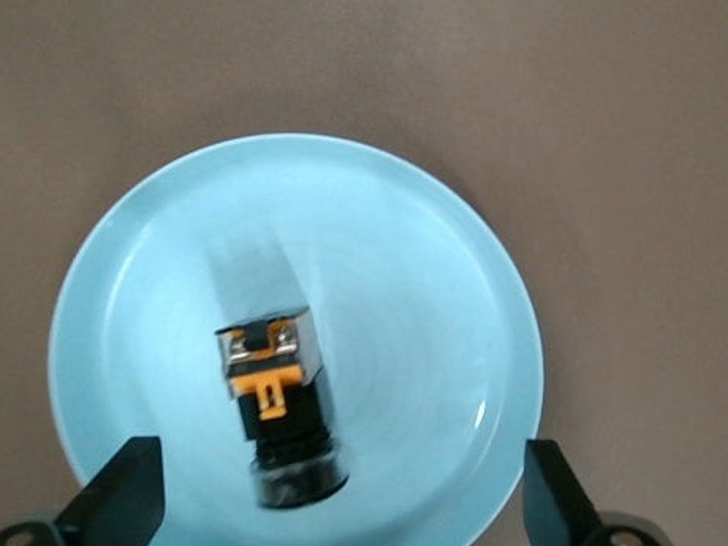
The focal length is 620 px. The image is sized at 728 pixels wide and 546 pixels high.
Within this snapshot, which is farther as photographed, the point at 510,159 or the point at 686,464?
the point at 686,464

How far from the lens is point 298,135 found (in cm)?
22.0

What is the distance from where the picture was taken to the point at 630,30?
0.225 metres

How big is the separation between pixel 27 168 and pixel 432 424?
191 mm

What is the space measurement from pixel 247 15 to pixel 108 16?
0.054 m

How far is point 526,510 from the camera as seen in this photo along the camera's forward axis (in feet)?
0.494

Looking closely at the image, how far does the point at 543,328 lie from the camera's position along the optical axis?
0.811 feet

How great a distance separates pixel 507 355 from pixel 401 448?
0.190 ft

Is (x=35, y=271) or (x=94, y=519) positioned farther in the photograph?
(x=35, y=271)

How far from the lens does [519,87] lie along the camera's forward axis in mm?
230

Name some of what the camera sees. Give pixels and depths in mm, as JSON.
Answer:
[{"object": "switch", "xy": [274, 393], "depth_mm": 216}, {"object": "plate", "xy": [426, 282], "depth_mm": 240}]

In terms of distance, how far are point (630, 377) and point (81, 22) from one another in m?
0.258

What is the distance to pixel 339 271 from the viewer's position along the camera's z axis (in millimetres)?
241

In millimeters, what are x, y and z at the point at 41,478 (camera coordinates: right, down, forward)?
(-136, 87, 267)

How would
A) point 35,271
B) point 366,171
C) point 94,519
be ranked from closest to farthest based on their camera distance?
point 94,519 → point 366,171 → point 35,271

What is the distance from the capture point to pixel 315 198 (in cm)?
23.5

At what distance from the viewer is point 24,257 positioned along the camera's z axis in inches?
9.83

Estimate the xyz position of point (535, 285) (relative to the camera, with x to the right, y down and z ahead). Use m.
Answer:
(0.069, 0.005, 0.244)
